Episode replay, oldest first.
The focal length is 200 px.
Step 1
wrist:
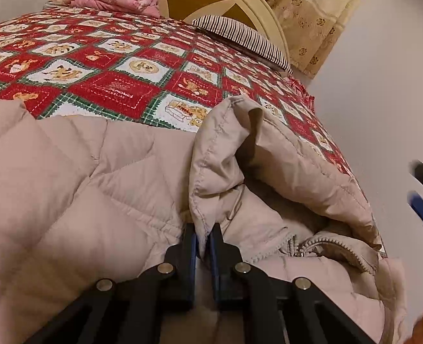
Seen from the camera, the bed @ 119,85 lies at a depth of 21.3 cm.
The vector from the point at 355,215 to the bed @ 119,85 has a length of 29.9 cm.
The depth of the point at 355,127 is 137.3 cm.
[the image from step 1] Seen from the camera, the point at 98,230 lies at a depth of 8.0 cm.
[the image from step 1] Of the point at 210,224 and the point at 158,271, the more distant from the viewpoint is the point at 210,224.
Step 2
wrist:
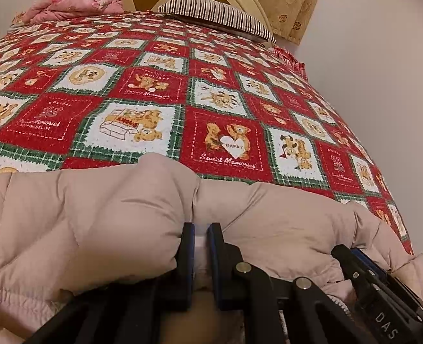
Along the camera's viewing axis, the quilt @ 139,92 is 21.2 cm out.
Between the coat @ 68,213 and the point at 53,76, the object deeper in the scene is the point at 53,76.
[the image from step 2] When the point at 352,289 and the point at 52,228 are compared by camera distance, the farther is the point at 352,289.
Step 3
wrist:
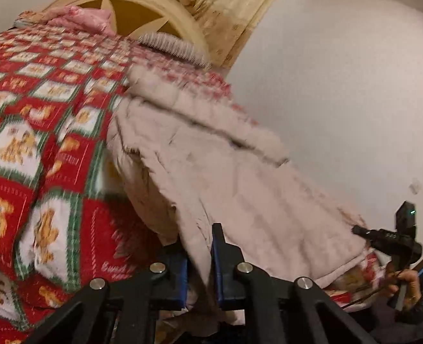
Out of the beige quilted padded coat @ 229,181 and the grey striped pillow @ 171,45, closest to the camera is the beige quilted padded coat.
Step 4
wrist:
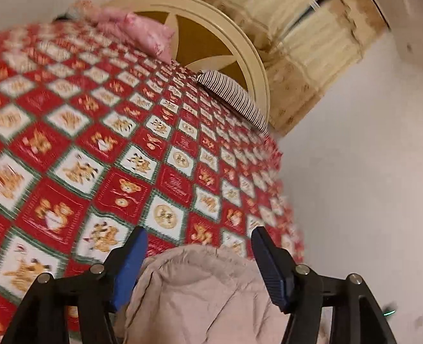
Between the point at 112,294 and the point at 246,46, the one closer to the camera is the point at 112,294.
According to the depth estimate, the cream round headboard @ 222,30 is 125.8 cm from the camera.
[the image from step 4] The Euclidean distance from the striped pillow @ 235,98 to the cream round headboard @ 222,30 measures 60.3 cm.
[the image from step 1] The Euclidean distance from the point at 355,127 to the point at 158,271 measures 188.1 cm.
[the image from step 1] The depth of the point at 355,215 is 14.7 cm.
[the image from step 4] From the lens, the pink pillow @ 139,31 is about 88.1 cm away.
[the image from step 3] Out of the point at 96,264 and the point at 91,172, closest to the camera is the point at 96,264.
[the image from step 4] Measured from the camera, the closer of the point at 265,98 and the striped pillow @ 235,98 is the striped pillow @ 235,98.
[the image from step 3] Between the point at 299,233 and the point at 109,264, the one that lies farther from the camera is the point at 299,233.
